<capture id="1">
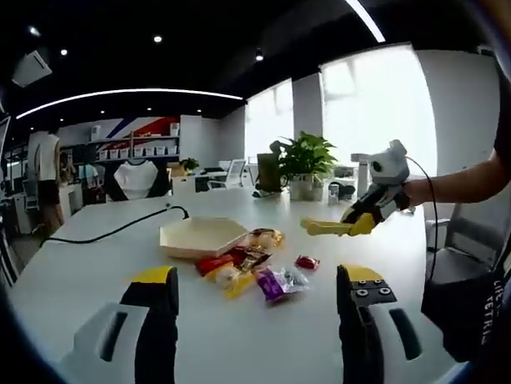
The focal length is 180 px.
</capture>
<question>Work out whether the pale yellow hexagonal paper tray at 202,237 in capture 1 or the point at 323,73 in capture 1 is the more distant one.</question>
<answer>point at 323,73 in capture 1</answer>
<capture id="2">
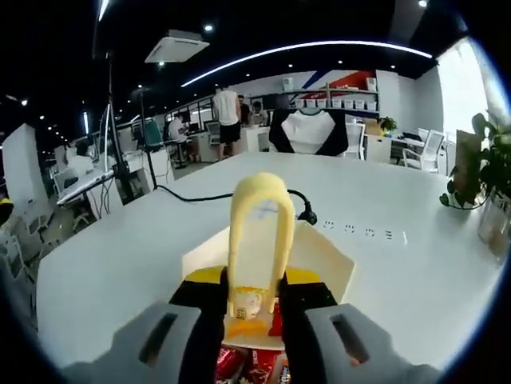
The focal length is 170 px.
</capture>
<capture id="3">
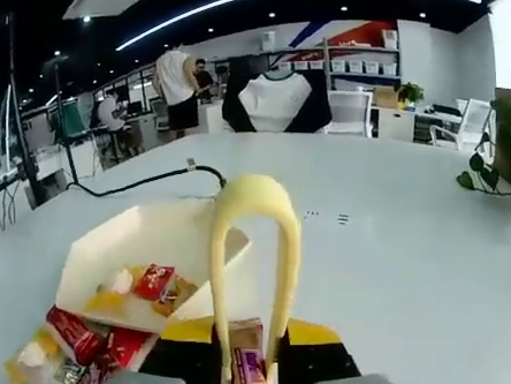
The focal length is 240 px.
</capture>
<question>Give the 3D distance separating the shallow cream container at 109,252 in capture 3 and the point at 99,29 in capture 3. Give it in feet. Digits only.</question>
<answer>16</answer>
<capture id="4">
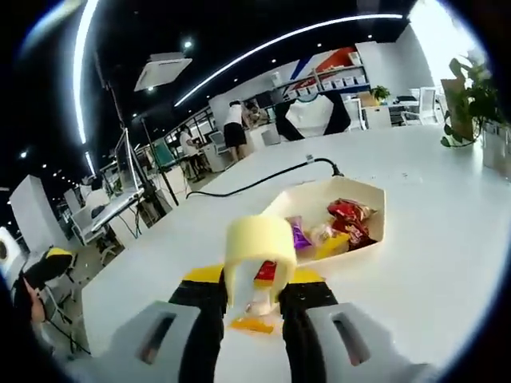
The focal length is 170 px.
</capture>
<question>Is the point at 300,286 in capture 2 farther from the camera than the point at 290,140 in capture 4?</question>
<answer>No</answer>
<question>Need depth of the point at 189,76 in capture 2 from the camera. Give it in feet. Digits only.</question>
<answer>13</answer>
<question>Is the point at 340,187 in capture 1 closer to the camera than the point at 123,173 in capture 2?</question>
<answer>No</answer>
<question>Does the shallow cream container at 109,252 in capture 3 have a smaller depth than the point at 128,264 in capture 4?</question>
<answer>Yes</answer>
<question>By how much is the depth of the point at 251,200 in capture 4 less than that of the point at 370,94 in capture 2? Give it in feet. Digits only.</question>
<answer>9</answer>
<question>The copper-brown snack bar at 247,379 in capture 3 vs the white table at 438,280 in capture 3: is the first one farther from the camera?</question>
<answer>No</answer>
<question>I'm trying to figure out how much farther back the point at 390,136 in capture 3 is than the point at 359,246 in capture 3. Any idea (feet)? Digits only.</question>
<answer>6</answer>
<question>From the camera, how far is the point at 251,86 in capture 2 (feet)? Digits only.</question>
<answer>16</answer>
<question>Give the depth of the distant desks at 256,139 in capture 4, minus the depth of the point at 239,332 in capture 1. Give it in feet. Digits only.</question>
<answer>11</answer>
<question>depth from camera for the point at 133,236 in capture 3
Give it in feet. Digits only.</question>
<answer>1</answer>
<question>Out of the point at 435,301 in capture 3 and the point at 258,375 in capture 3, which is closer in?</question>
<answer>point at 258,375 in capture 3</answer>
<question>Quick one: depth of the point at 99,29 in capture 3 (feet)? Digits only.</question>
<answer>10</answer>
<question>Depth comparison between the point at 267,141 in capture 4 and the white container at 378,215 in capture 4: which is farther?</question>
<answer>point at 267,141 in capture 4</answer>
